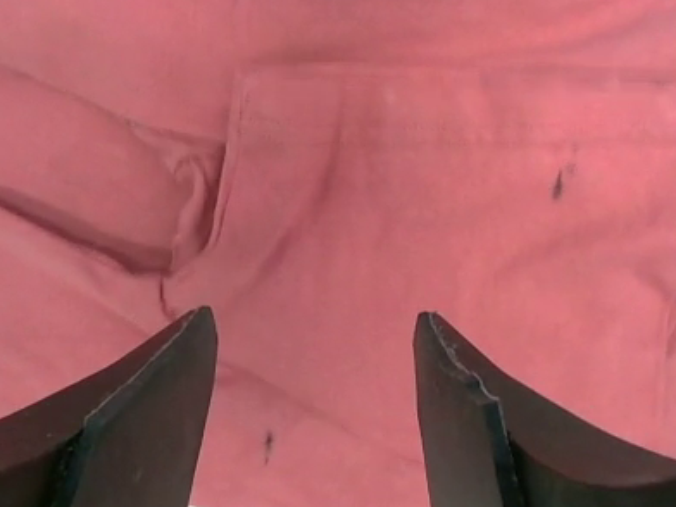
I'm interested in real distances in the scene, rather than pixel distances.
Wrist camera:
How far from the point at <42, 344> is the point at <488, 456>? 9.1 inches or so.
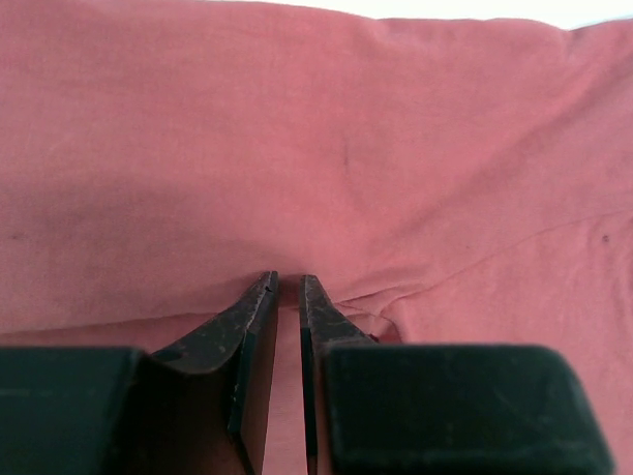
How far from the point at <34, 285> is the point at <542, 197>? 8.3 inches or so.
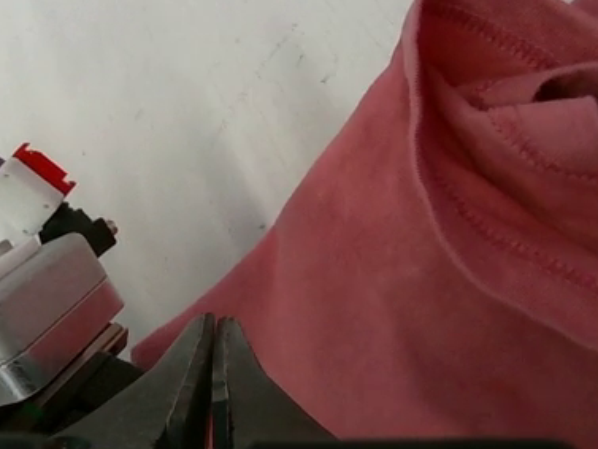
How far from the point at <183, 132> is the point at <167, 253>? 2.3 inches or so.
